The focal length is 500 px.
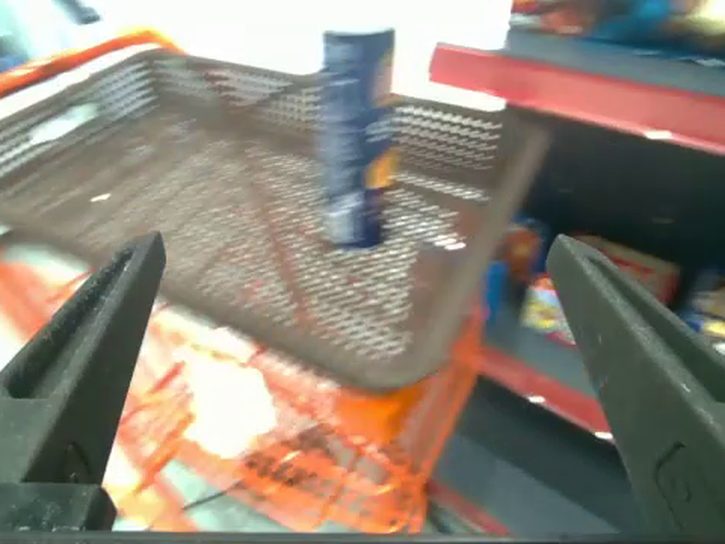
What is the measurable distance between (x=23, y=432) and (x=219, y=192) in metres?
0.52

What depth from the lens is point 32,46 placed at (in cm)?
141.5

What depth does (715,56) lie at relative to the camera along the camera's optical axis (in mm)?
481

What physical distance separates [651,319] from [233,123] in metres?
0.63

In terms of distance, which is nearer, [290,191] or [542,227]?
[290,191]

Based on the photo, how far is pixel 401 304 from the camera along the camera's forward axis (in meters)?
0.45

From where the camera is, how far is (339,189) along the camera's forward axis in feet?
1.46

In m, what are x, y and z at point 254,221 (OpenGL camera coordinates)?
(-0.116, 0.054, -0.526)

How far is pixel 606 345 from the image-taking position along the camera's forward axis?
10.4 cm

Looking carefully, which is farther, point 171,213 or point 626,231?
point 626,231

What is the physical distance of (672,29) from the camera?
48.6 cm

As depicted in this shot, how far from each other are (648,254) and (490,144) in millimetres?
368

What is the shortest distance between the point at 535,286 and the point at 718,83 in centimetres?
36.2

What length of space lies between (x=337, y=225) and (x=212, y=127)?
0.28 m

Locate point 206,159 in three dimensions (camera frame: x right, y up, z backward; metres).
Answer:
(-0.193, 0.140, -0.600)

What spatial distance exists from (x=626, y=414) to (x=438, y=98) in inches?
19.57

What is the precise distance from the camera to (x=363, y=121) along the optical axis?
0.39 m

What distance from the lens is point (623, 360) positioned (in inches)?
3.91

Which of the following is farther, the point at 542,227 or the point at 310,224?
the point at 542,227

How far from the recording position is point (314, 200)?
542mm

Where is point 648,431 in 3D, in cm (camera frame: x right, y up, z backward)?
(5.1, -2.8, -9.2)
